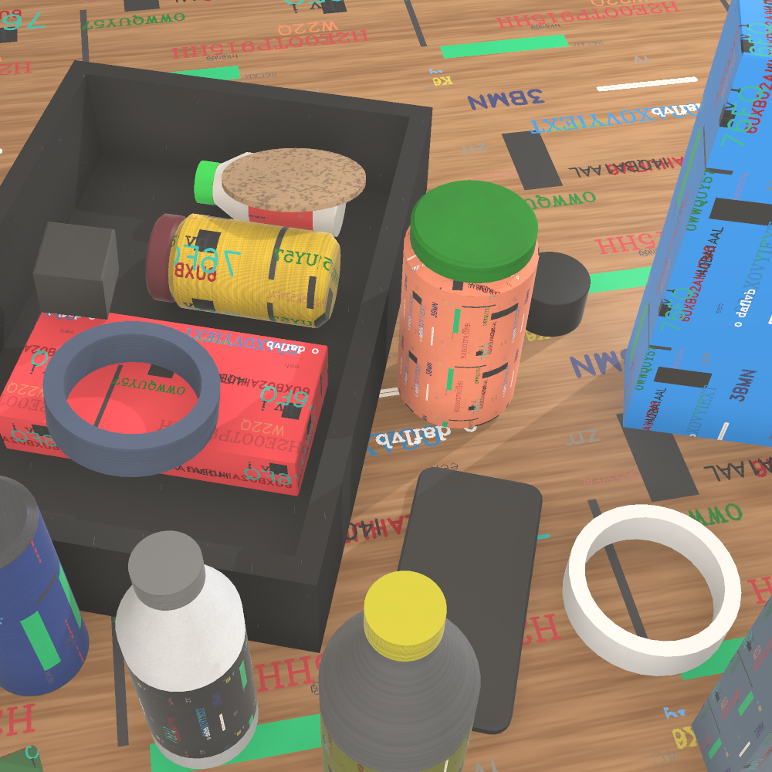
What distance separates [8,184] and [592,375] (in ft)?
1.30

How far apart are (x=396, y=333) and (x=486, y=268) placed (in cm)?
16.8

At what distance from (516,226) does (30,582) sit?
306 mm

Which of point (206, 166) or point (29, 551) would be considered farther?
point (206, 166)

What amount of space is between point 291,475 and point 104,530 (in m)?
0.12

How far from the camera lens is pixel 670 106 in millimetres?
909

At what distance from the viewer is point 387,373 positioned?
0.73 meters

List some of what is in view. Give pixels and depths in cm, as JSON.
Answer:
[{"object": "cylinder", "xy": [557, 295], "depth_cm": 72.9}, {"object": "bottle", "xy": [187, 652], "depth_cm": 47.2}]

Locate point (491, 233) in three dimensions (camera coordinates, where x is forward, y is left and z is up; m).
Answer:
(0.601, -0.057, 0.082)

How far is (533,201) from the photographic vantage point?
83.3 centimetres

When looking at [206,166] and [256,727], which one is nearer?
[256,727]

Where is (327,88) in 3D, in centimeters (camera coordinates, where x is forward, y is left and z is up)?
(91.1, 4.7, 24.2)

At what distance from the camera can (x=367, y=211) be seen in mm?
816

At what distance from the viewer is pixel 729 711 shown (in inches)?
20.88

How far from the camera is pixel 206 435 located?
2.063 feet

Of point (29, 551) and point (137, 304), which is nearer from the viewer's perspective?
point (29, 551)

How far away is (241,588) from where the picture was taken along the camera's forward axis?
0.56 metres

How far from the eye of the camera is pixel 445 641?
42.7cm
